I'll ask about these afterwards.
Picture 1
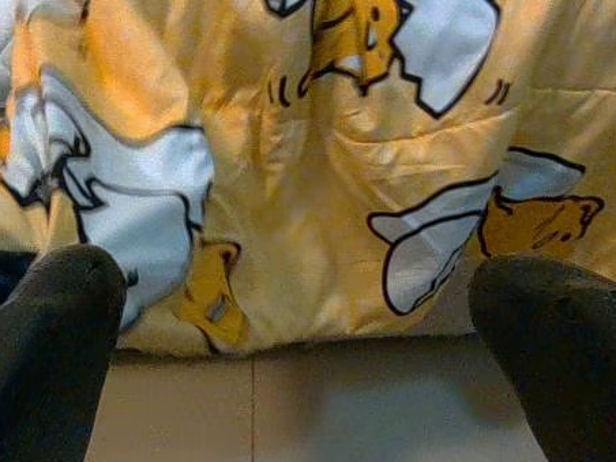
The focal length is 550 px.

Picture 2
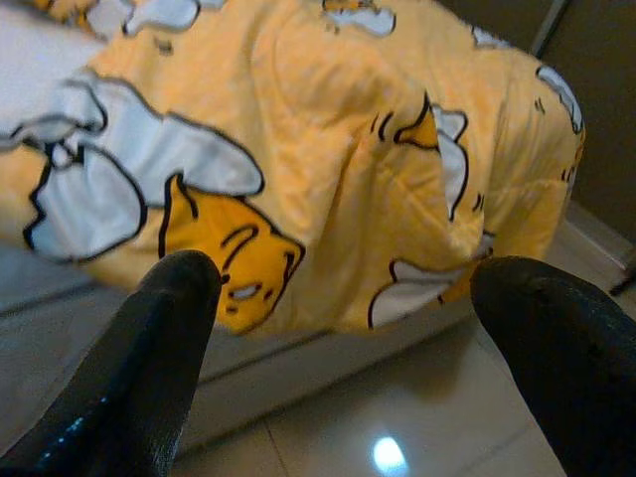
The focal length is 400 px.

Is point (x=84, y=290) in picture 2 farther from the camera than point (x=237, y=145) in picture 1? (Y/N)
N.
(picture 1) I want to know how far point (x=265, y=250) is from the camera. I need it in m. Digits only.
0.540
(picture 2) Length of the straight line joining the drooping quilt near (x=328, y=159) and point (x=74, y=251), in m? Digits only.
0.241
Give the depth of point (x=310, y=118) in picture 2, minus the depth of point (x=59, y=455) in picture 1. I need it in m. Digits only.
0.347
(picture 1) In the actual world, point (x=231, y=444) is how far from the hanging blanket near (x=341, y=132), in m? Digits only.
0.547
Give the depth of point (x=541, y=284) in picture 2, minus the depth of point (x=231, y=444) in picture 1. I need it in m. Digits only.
-0.726
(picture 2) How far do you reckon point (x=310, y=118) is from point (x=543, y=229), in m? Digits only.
0.456
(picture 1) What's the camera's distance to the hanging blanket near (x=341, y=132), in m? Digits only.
0.446
